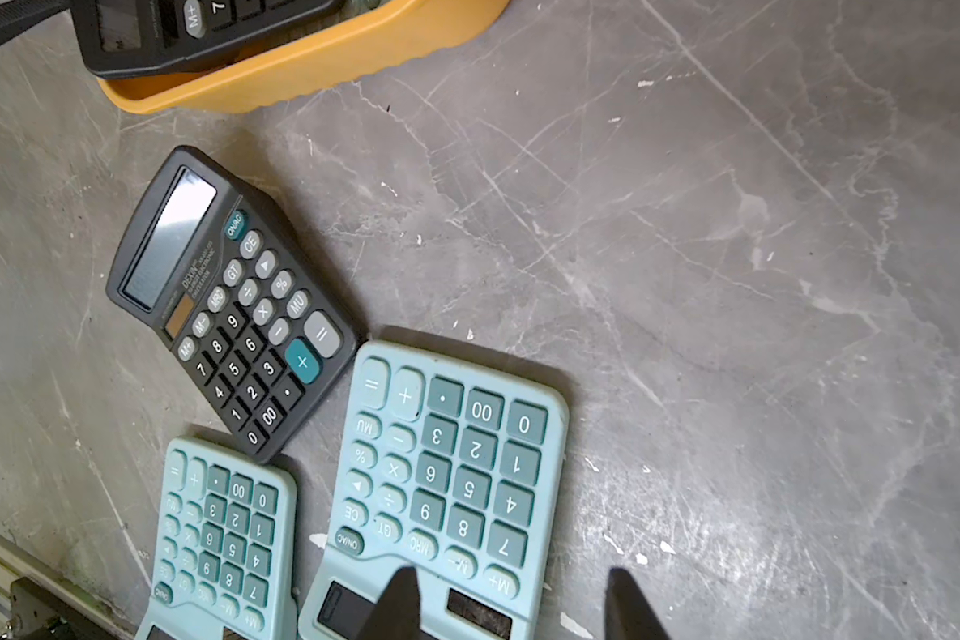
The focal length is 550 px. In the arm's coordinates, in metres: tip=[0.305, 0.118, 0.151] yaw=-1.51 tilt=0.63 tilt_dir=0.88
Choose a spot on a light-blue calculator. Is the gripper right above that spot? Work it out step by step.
Light-blue calculator: at (455, 433)
Where the gripper would land: (674, 400)
Error right in the image ≈ -0.098 m
Error up in the image ≈ -0.023 m
Image right, in the arm's axes = (cos(yaw), sin(yaw)) = (cos(-1.51), sin(-1.51)) = (0.061, -0.998)
Image up, in the arm's axes = (-sin(yaw), cos(yaw)) = (0.998, 0.061)
Move = error right × image right + error up × image up = -0.098 × (0.061, -0.998) + (-0.023) × (0.998, 0.061) = (-0.029, 0.096) m
Goal = tip + move = (0.305, 0.118) + (-0.029, 0.096) = (0.276, 0.214) m
Length of the move = √((-0.029)² + 0.096²) = 0.100 m
Lined up (within 0.02 m)? 0.100 ≥ 0.02, so no
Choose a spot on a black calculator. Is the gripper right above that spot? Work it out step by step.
Black calculator: at (212, 274)
Where the gripper would land: (674, 400)
Error right in the image ≈ -0.262 m
Error up in the image ≈ 0.045 m
Image right, in the arm's axes = (cos(yaw), sin(yaw)) = (cos(-1.51), sin(-1.51)) = (0.061, -0.998)
Image up, in the arm's axes = (-sin(yaw), cos(yaw)) = (0.998, 0.061)
Move = error right × image right + error up × image up = -0.262 × (0.061, -0.998) + 0.045 × (0.998, 0.061) = (0.029, 0.264) m
Goal = tip + move = (0.305, 0.118) + (0.029, 0.264) = (0.334, 0.382) m
Length of the move = √(0.029² + 0.264²) = 0.266 m
Lined up (within 0.02 m)? 0.266 ≥ 0.02, so no
